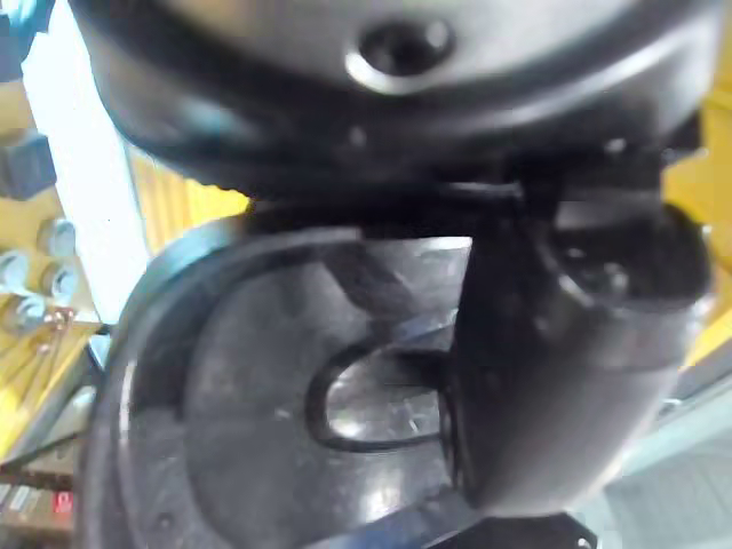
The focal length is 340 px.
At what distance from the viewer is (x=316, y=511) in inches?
3.95

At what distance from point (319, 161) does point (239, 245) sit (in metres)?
0.02

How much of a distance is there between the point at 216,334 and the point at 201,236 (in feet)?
0.07

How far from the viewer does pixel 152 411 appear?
0.07 m

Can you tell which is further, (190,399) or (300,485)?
(300,485)

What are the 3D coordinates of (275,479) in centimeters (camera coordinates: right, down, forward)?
(-2.8, 4.7, 9.0)

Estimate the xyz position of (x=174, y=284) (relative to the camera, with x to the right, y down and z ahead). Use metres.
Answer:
(-0.038, -0.003, 0.063)

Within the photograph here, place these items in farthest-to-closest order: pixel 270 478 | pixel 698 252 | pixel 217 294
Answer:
pixel 270 478 > pixel 217 294 > pixel 698 252

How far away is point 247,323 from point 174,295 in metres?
0.02

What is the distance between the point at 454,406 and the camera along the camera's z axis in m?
0.07

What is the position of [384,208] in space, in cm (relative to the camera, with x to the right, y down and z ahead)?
(0.0, -1.6, 6.2)

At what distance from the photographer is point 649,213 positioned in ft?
0.15

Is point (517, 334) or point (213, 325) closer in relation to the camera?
point (517, 334)

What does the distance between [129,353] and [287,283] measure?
0.03 meters

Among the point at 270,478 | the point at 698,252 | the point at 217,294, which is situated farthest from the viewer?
the point at 270,478

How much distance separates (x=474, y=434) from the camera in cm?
6.2

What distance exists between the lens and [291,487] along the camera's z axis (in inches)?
3.68

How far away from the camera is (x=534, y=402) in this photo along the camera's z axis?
0.05 m

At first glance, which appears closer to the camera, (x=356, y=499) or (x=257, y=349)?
(x=257, y=349)

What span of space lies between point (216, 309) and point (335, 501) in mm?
70

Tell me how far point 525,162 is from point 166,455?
8.7cm

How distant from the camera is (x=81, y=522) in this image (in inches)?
2.38

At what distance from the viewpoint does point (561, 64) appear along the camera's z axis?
0.128ft
